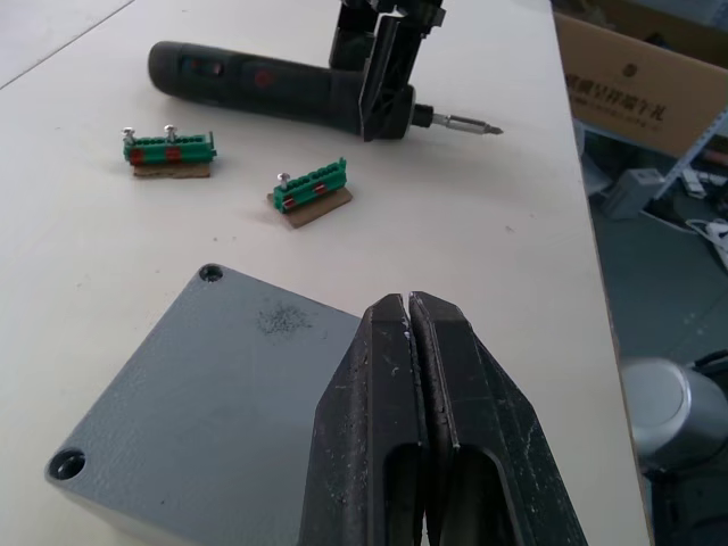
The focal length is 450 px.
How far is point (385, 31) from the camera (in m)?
0.252
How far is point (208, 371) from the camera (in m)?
0.129
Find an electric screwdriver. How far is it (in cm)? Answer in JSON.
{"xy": [246, 82], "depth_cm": 27.2}
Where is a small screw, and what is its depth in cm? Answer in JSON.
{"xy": [127, 131], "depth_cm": 23.7}
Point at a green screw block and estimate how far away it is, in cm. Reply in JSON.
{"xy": [324, 181], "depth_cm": 25.2}
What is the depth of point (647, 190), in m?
1.436
